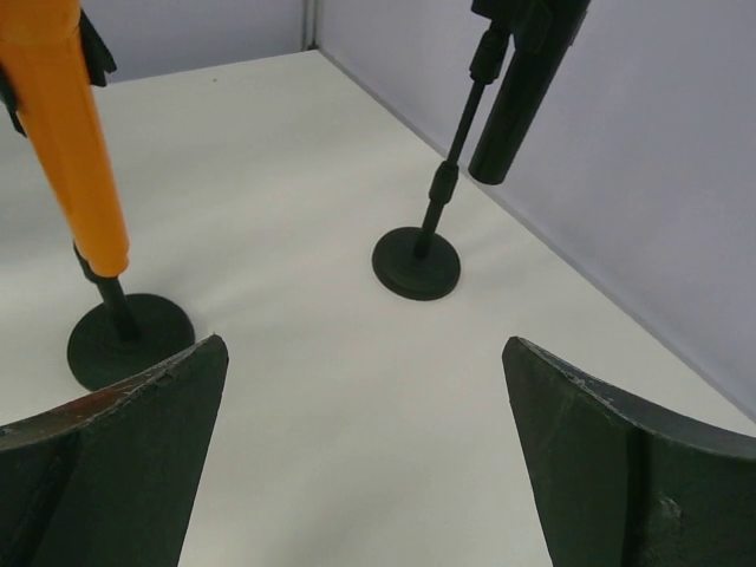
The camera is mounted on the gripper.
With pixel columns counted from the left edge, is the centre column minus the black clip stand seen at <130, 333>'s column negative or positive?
positive
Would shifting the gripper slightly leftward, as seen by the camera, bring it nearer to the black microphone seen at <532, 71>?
no
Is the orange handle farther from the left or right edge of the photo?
right
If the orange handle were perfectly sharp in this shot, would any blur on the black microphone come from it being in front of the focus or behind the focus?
behind the focus
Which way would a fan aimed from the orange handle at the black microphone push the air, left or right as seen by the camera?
right
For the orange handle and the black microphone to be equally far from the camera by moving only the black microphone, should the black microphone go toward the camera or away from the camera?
toward the camera
